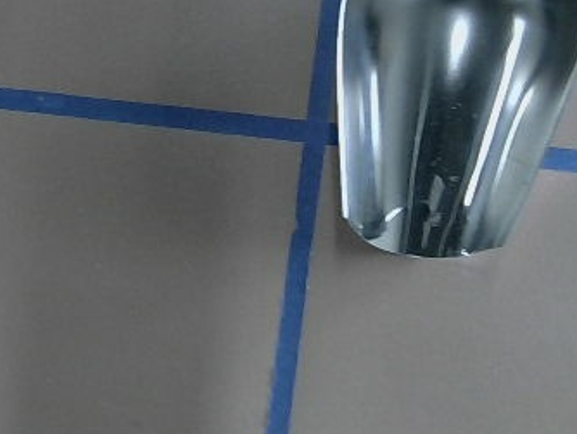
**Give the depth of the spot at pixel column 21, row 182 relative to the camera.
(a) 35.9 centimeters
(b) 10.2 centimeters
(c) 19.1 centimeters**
(a)

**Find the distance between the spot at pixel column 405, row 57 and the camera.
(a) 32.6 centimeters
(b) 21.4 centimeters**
(a)

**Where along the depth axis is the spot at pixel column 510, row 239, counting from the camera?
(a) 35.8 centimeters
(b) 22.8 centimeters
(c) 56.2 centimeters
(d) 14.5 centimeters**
(a)

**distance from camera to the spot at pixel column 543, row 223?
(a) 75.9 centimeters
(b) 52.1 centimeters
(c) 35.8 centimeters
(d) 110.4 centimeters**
(c)

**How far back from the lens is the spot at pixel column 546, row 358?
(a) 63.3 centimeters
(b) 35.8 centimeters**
(b)

